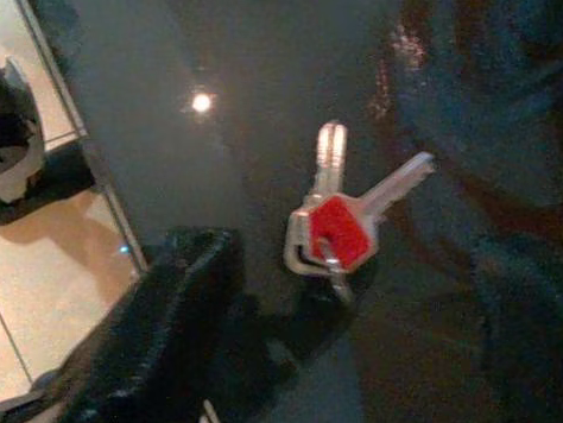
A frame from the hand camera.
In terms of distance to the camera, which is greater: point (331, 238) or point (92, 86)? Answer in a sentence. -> Point (92, 86) is further away.
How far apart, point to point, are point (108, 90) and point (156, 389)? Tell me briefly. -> Best guess: 12.2 centimetres.
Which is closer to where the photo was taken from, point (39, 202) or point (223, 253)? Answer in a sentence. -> Pretty sure it's point (223, 253).
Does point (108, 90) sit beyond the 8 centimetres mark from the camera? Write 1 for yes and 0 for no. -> 1
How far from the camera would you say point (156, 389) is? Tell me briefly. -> Depth: 6.6 centimetres.
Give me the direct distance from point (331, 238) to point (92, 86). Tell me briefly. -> Just about 9.4 centimetres.
